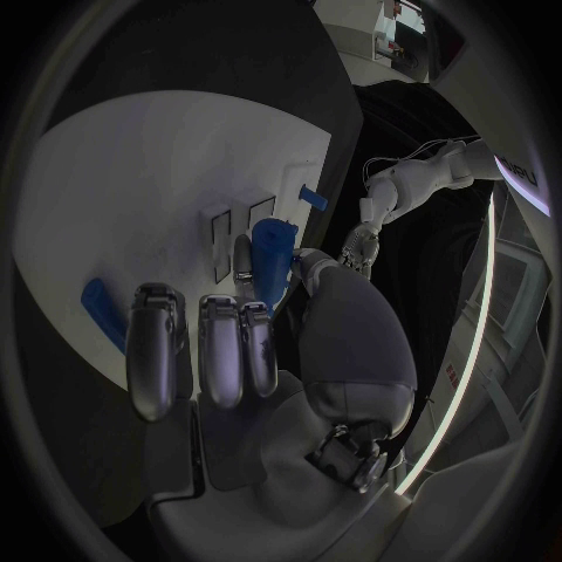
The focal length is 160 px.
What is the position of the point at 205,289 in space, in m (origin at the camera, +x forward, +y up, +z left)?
(0.144, -0.008, 0.069)

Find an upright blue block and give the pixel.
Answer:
[272,261]

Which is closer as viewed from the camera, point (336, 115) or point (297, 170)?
point (297, 170)

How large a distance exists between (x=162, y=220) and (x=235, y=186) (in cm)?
6.5

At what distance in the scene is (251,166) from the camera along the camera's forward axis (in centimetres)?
12.5

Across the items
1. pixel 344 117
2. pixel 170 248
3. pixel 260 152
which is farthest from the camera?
pixel 344 117

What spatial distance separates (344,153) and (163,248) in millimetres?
534

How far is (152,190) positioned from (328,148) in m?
0.321

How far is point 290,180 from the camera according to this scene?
0.617 ft

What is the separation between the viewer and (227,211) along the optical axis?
111 millimetres

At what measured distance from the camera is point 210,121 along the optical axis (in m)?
0.074

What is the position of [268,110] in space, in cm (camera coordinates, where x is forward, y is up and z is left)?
(10.7, 11.8, 0.7)

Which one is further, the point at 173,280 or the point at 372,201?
the point at 372,201

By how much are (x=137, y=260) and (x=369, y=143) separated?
120.1cm

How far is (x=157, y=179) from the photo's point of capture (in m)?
0.066

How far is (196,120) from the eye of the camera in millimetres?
67

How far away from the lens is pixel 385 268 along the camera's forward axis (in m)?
0.772

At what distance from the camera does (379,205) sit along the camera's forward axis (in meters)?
0.342
